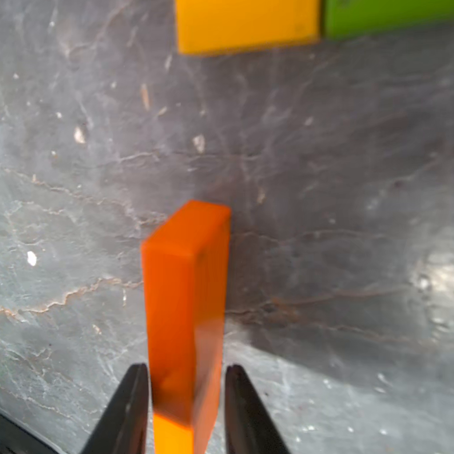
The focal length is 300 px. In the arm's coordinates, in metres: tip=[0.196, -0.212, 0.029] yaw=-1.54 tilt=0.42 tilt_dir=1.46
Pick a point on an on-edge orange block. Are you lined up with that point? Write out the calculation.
On-edge orange block: pixel (184, 287)
Where the gripper would land: (183, 382)
Gap right in the image ~ 0.003 m
Gap up in the image ~ 0.040 m
Image right, in the arm's axes = (cos(yaw), sin(yaw)) = (cos(-1.54), sin(-1.54)) = (0.031, -1.000)
Image up, in the arm's axes = (-sin(yaw), cos(yaw)) = (1.000, 0.031)
Move = gap right * image right + gap up * image up = 0.003 * (0.031, -1.000) + 0.040 * (1.000, 0.031) = (0.040, -0.002) m
Target = tip + move = (0.196, -0.212) + (0.040, -0.002) = (0.236, -0.214) m
Distance to move = sqrt(0.040**2 + (-0.002)**2) = 0.040 m
Lined up (within 0.02 m)? 0.040 >= 0.02, so no
